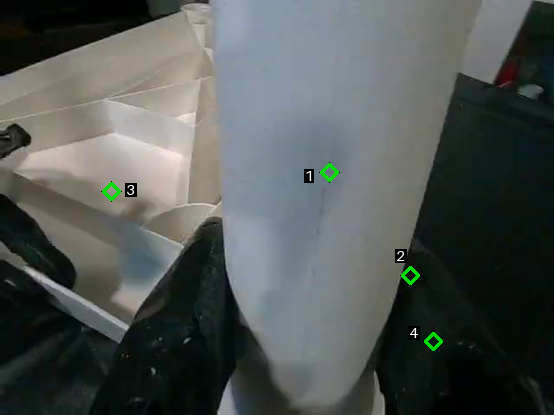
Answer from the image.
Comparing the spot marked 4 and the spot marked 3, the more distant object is the spot marked 3.
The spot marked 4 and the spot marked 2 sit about 0.014 m from each other.
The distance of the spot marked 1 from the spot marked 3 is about 0.268 m.
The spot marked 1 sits 0.050 m from the camera.
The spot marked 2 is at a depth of 0.068 m.
